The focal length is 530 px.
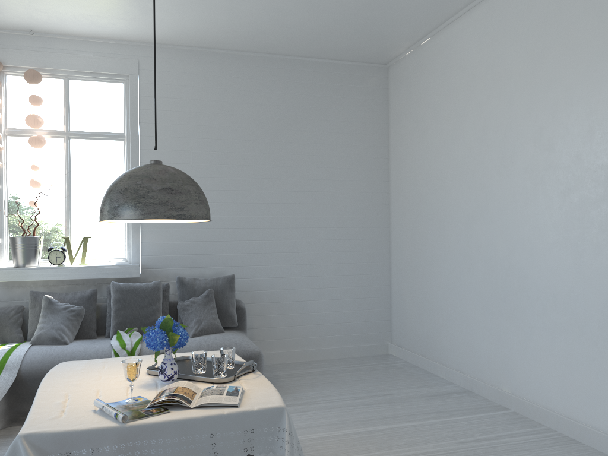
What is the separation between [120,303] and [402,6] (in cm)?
396

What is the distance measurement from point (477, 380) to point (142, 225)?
12.6 ft

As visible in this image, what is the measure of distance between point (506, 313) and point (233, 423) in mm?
3059

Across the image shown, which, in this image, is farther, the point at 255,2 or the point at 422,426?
the point at 255,2

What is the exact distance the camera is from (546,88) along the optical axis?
4088mm

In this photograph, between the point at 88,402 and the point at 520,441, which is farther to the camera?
the point at 520,441

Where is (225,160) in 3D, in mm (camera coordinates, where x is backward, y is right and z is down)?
(-6132, -916, -903)

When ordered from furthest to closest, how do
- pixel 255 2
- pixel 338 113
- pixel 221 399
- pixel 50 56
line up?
pixel 338 113, pixel 50 56, pixel 255 2, pixel 221 399

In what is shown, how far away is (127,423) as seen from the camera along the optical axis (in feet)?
7.27

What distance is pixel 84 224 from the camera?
5751mm

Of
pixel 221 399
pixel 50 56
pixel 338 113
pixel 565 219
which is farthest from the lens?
pixel 338 113

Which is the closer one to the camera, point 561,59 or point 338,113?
point 561,59

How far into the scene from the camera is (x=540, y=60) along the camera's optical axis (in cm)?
415

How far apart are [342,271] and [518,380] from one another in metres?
2.61

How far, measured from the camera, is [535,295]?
4226mm

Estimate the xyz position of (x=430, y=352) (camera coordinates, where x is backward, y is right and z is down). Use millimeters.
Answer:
(-5794, 1395, 1270)

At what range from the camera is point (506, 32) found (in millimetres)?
4534

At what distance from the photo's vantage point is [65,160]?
5.69m

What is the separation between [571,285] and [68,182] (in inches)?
195

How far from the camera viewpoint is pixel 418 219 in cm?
602

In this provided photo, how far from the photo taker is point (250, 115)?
20.4ft

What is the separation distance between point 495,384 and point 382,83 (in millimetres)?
3906

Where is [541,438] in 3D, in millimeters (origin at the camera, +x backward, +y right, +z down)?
(-3852, 1735, 1470)
